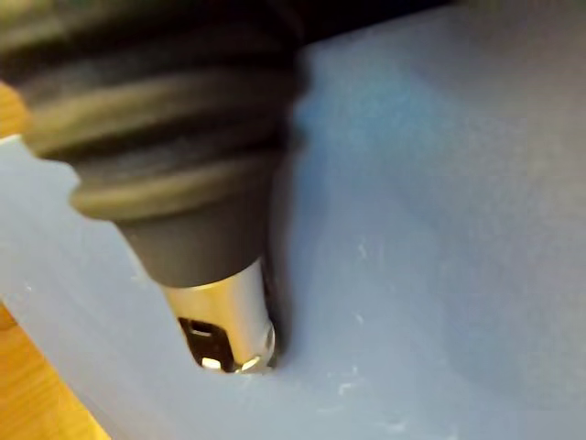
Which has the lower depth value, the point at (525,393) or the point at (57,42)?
The point at (57,42).

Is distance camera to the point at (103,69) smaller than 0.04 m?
No.

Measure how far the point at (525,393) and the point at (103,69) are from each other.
0.193 m.

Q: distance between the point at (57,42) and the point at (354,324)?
0.135 m.

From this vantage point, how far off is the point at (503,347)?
0.119 m.

